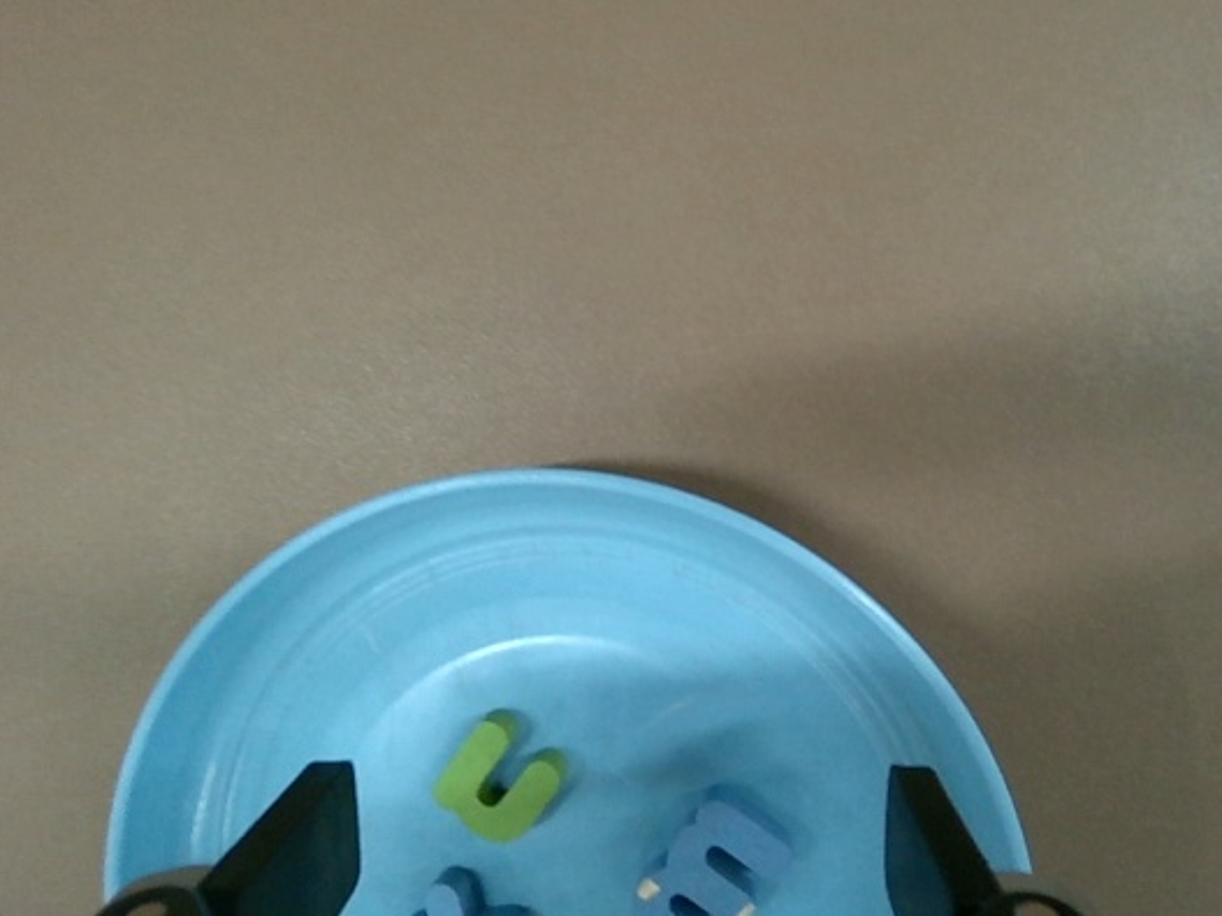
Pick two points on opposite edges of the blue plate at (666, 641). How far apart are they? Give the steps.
Physical size ≈ 17.8 cm
Opposite edges: (133, 746), (984, 746)
Apparent size = 984 − 133 = 851 px
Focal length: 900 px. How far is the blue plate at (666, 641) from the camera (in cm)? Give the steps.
Depth = focal length × physical size ÷ apparent size = 900 × 17.8 ÷ 851 = 18.8 cm
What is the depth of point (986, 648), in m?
0.200
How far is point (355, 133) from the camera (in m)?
0.207
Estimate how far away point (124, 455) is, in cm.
21.8
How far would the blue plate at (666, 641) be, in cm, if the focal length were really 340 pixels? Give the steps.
Depth = focal length × physical size ÷ apparent size = 340 × 17.8 ÷ 851 = 7.1 cm
